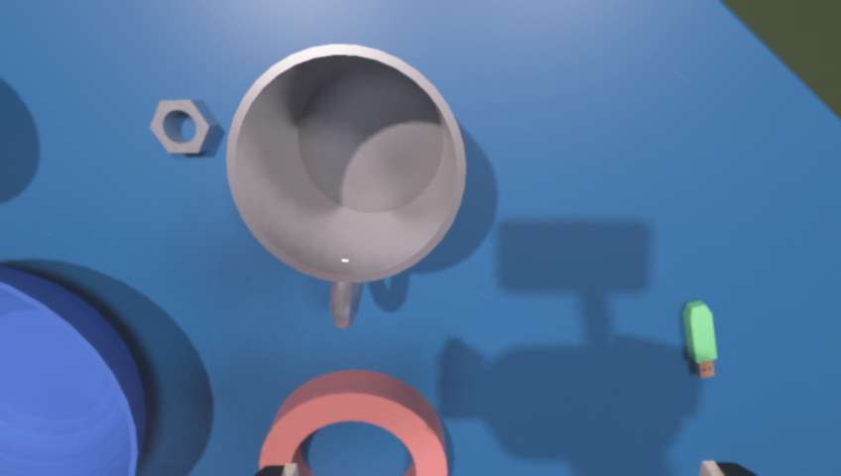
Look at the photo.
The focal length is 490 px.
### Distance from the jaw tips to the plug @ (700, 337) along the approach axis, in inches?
6.8 in

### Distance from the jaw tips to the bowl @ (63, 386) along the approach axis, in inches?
6.7 in

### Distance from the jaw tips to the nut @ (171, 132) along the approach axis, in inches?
6.9 in

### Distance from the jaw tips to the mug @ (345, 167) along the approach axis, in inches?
7.0 in

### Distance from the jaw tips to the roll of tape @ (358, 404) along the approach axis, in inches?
6.1 in

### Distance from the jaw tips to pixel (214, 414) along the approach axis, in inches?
6.9 in

